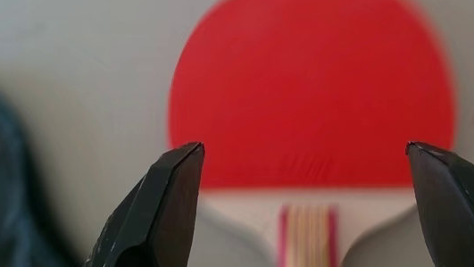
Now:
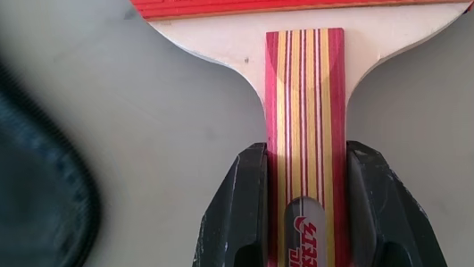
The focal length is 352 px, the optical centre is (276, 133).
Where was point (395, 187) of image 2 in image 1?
on the gripper
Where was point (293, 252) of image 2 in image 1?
out of view
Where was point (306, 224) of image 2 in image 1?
out of view
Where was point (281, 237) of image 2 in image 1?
out of view
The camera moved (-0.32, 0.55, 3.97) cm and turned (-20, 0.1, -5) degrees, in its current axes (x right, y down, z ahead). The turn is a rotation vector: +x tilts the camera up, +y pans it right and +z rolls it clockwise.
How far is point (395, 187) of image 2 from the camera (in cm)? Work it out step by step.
Match in image 1: it moves with the camera, so can't triangulate
Estimated depth ≈ 8.4 cm
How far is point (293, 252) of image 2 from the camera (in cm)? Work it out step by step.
Match in image 1: out of view, so can't triangulate
Estimated depth ≈ 9.7 cm
